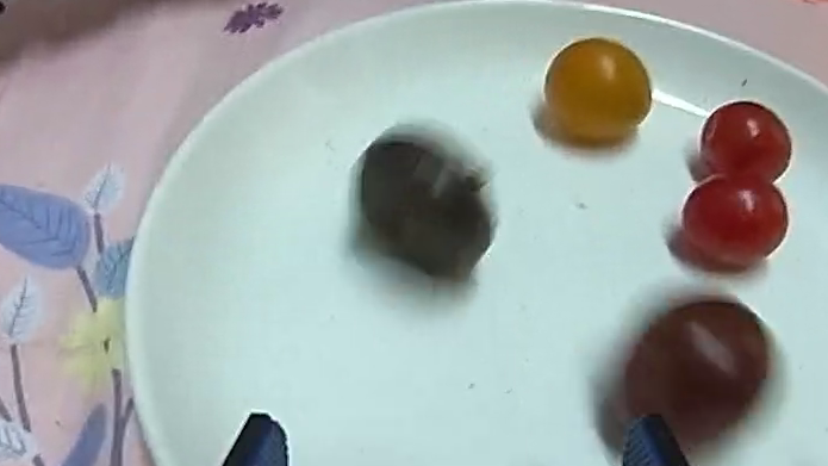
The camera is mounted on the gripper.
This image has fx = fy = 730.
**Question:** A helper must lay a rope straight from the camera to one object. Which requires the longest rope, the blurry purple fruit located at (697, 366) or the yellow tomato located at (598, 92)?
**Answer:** the yellow tomato

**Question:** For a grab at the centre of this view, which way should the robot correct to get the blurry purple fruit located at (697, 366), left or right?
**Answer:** right

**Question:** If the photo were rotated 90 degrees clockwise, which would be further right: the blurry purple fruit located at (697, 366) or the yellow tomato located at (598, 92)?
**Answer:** the yellow tomato

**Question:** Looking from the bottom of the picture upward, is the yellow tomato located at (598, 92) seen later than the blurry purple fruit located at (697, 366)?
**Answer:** yes

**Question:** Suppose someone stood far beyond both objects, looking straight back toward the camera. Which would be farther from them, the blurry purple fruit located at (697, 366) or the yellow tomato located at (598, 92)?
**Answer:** the blurry purple fruit

